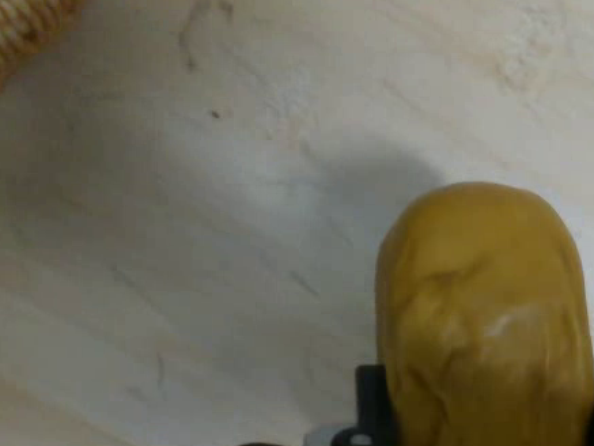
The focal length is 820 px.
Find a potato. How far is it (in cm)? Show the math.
Position in the image: (485, 351)
Edges: (386, 366), (592, 353)
Span in the image = √((592 - 386)² + (366 - 353)²) = 206 px
Physical span ≈ 4.2 cm
Depth = focal length · physical span / span in the image = 820 · 4.2 / 206 = 16.7 cm
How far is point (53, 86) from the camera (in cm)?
22.3
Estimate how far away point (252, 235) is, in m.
0.227
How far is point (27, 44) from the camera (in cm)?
16.5
